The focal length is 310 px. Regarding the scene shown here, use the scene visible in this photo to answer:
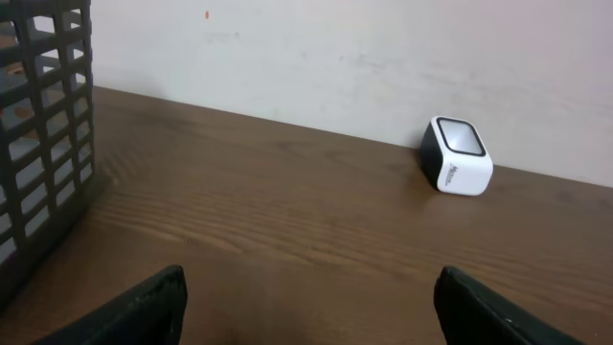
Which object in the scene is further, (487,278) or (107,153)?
(107,153)

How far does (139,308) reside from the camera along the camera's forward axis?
71mm

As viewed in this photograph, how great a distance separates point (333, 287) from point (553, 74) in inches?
22.03

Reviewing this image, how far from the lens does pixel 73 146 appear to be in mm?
267

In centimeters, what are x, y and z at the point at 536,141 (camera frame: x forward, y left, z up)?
(61.5, -45.5, 6.3)

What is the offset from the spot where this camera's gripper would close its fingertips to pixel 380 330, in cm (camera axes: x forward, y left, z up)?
(18.0, -6.5, -10.6)

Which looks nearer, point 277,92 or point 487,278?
point 487,278

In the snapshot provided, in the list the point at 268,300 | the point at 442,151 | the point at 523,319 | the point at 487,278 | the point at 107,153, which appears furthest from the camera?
the point at 442,151

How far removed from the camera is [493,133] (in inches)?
24.13

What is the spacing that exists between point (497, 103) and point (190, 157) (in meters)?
0.56

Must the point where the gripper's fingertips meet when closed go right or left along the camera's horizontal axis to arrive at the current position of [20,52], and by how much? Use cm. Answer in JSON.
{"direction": "left", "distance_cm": 17.5}

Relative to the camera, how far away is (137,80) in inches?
23.45

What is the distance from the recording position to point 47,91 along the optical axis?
0.733 feet

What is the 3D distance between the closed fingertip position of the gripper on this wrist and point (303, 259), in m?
0.24

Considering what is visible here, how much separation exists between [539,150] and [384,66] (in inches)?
14.51

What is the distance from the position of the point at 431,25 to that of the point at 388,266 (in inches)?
16.29

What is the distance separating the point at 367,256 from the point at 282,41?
1.300 ft

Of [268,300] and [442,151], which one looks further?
[442,151]

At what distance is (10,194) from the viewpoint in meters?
0.20

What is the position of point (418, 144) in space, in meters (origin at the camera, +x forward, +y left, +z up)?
(0.633, -0.221, 0.058)

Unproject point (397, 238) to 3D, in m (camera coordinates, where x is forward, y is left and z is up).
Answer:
(0.386, -0.110, -0.081)

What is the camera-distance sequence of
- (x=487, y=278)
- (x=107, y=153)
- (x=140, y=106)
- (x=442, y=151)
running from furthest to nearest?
(x=140, y=106) > (x=442, y=151) > (x=107, y=153) > (x=487, y=278)

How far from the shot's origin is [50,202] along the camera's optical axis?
25.2 centimetres

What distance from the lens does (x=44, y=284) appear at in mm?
253

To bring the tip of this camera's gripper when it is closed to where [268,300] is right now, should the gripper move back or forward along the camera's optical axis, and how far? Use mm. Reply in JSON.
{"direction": "forward", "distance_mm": 185}

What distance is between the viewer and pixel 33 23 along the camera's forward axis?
0.662ft

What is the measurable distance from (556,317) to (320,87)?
474mm
